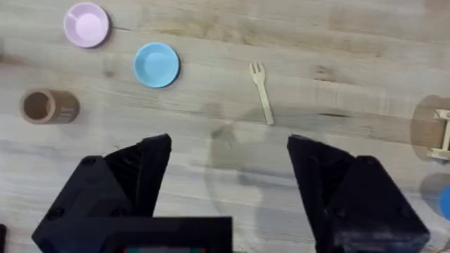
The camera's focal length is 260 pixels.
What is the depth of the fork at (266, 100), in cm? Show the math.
Real size ≈ 11.3 cm
Edges: (254, 62), (274, 122)
Size in the image = √((274 - 254)² + (122 - 62)²) = 63 px
Distance = focal length · real size / size in the image = 260 · 11.3 / 63 = 46.6 cm
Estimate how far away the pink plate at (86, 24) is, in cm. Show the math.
Real size ≈ 8.2 cm
Edges: (64, 21), (110, 29)
Size in the image = √((110 - 64)² + (29 - 21)²) = 47 px
Distance = focal length · real size / size in the image = 260 · 8.2 / 47 = 45.4 cm
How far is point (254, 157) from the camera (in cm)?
46.2
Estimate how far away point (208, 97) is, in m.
0.46
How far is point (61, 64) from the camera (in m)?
0.46
